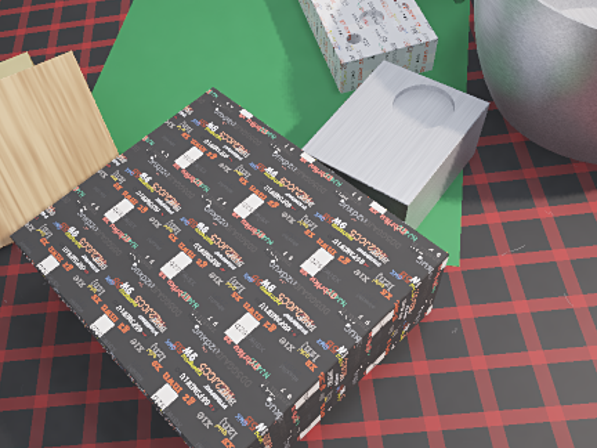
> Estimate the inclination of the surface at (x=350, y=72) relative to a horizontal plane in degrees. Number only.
90
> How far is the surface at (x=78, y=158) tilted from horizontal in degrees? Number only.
45
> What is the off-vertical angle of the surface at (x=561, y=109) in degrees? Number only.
12
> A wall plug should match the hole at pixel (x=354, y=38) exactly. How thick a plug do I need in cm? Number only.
1.4
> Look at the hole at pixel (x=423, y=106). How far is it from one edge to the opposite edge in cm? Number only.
4.5
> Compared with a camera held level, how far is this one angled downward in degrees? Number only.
55
